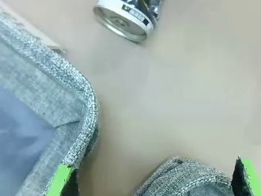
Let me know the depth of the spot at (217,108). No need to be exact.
I'd estimate 11 inches.

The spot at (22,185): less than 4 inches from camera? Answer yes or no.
No.

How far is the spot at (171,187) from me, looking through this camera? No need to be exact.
Maybe 7 inches.

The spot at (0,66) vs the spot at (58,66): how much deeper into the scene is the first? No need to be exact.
It's 3 inches deeper.

